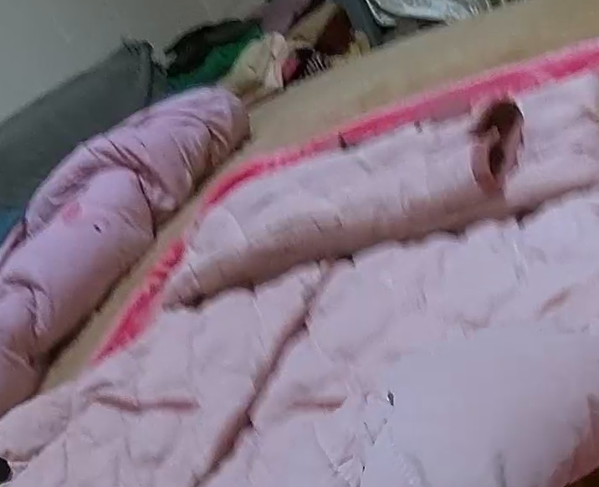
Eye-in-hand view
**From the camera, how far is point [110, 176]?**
3.8 feet.

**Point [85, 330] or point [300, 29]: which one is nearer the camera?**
Point [85, 330].

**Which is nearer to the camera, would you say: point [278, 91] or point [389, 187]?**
Point [389, 187].

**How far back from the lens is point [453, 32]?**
4.6 feet.

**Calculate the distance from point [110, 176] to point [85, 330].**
1.2 feet.

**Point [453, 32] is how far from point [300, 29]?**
3.6 feet.

